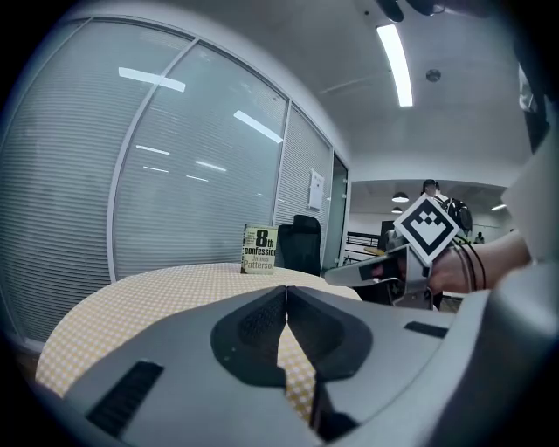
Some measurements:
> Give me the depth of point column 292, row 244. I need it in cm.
117 centimeters
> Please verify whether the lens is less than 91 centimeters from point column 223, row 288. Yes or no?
yes
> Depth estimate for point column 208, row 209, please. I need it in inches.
29 inches
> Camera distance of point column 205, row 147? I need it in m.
0.68 meters
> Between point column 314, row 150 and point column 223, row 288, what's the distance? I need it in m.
1.73 meters
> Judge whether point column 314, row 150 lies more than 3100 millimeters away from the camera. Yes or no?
no
